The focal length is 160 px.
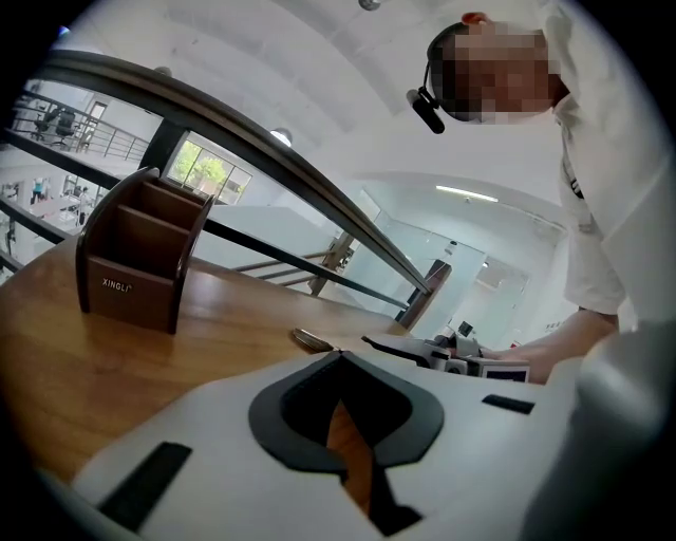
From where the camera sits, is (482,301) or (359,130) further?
(482,301)

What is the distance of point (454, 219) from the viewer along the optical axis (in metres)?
2.883

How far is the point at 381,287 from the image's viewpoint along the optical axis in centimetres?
375.6

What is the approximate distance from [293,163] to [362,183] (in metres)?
3.481

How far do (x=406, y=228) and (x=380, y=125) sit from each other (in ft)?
7.929

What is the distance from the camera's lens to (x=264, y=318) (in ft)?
0.806

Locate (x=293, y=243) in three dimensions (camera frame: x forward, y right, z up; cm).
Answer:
(202.9, -58.2, 37.2)

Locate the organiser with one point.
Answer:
[137,258]

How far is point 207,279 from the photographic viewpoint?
23.3 cm

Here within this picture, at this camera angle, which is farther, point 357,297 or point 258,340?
point 357,297

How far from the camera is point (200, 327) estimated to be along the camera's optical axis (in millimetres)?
150

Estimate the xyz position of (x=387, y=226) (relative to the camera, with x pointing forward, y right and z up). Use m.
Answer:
(4.132, 1.341, 1.230)

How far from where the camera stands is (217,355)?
0.136m

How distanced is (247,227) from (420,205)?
3.768 m

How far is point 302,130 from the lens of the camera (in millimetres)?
3689

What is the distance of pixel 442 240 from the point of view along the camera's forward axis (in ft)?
10.014

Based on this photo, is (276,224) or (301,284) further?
(301,284)

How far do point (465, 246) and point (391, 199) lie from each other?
2115mm
